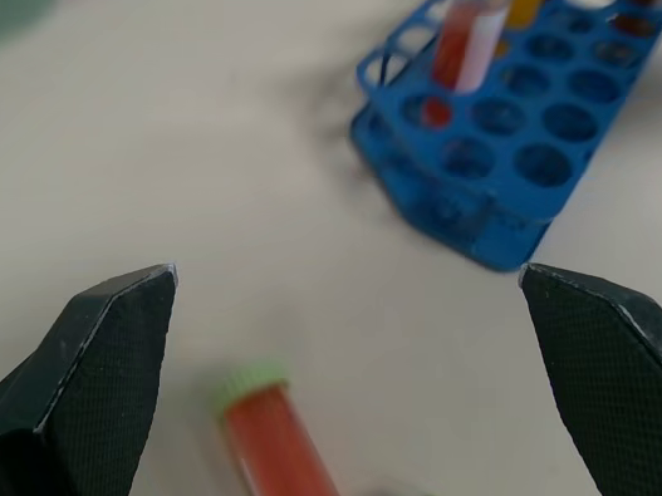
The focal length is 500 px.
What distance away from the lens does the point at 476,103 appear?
259 mm

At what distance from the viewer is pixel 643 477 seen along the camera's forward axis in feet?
0.227

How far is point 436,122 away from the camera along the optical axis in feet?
0.855

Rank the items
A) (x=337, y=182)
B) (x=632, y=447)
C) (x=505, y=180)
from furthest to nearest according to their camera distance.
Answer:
(x=337, y=182), (x=505, y=180), (x=632, y=447)

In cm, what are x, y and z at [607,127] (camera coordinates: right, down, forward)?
(13.8, -6.1, 25.2)

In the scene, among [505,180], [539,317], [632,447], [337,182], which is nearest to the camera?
[632,447]

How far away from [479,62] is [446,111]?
0.092ft

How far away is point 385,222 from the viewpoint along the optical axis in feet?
0.879

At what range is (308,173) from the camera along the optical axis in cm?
28.7

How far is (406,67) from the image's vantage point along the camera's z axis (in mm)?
281

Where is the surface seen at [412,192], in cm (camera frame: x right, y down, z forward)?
(4.5, -3.0, 27.4)

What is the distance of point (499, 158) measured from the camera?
0.777 feet

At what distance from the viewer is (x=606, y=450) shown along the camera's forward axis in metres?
0.077

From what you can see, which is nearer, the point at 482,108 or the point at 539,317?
the point at 539,317

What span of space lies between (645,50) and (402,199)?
0.544ft

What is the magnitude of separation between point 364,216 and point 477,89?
0.089m

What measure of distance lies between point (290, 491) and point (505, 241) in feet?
0.523

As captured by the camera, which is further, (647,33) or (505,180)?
(647,33)

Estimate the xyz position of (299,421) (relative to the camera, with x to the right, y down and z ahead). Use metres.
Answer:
(-0.013, 0.072, 0.205)

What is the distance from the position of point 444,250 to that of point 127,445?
207mm

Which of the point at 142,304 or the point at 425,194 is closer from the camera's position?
the point at 142,304

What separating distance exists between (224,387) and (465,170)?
0.505 ft

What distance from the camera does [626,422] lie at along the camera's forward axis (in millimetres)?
72
